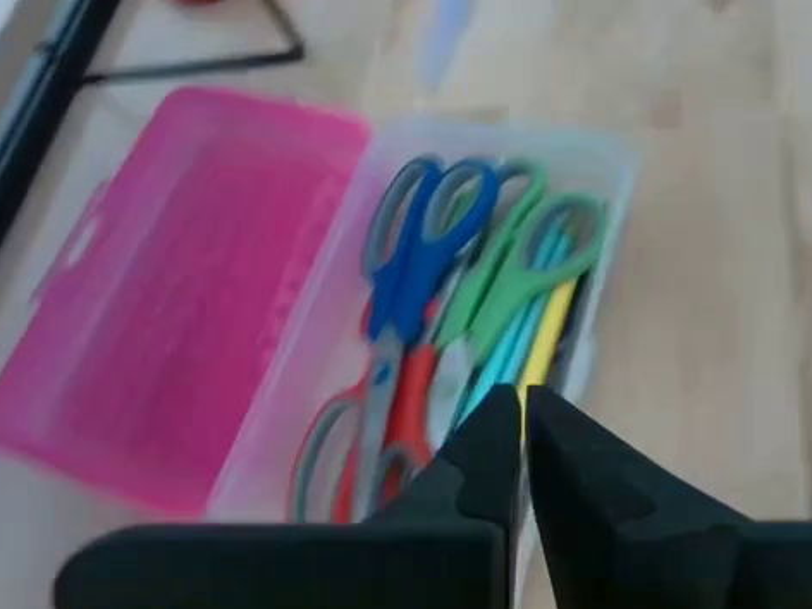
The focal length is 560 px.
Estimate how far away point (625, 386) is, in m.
0.234
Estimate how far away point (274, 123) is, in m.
0.306
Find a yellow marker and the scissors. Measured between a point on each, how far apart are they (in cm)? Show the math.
Yellow marker: at (534, 363), depth ≈ 23.6 cm
Scissors: at (511, 272), depth ≈ 24.4 cm
Offset across the image ≈ 4.0 cm
Depth offset = 24.4 - 23.6 = 0.8 cm
Straight-line distance = √(offset across the image² + depth offset²) = √(4.0² + 0.8²) = 4.1 cm
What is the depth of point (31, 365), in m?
0.276
